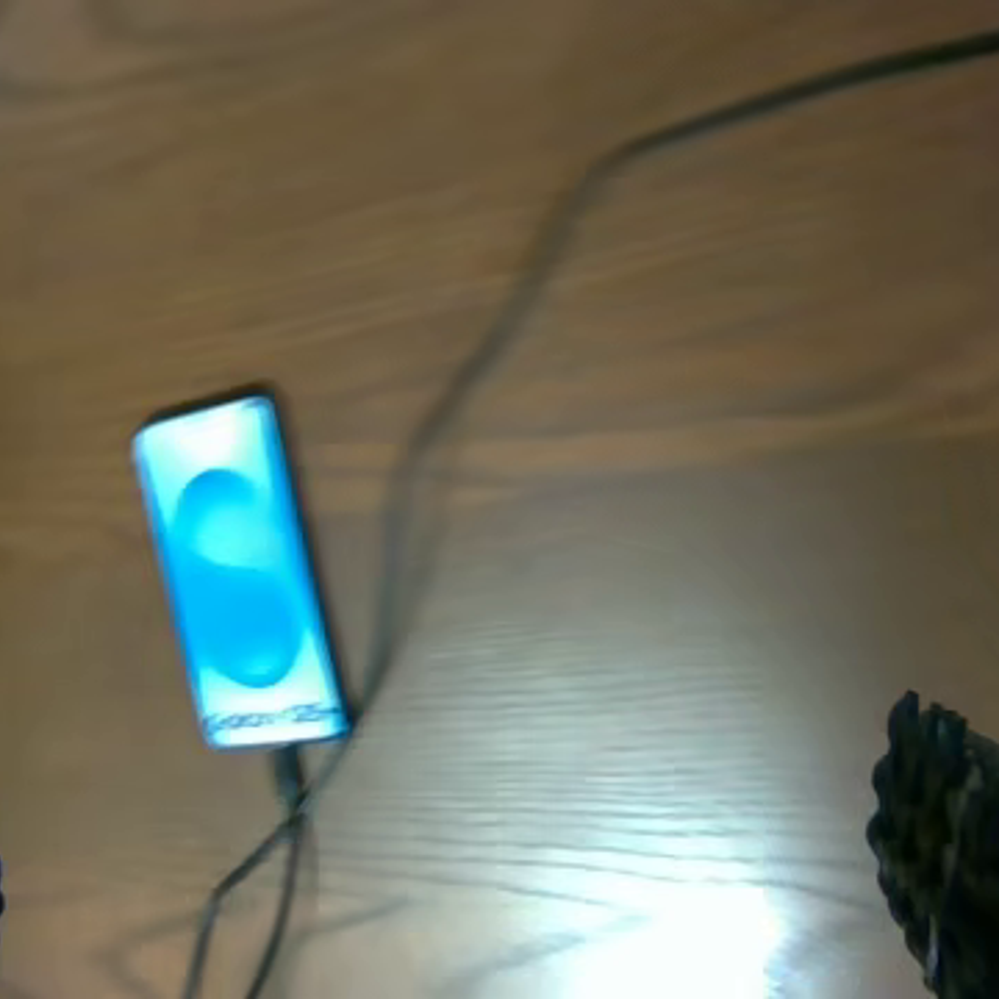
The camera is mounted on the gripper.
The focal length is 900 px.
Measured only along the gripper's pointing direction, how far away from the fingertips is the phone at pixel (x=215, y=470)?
The along-axis distance from the fingertips to the phone works out to 303 mm.
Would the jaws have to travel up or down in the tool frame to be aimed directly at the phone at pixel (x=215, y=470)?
To aim directly at the phone at pixel (x=215, y=470), the end effector must shift, in its own frame, down.
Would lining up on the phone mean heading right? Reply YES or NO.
NO
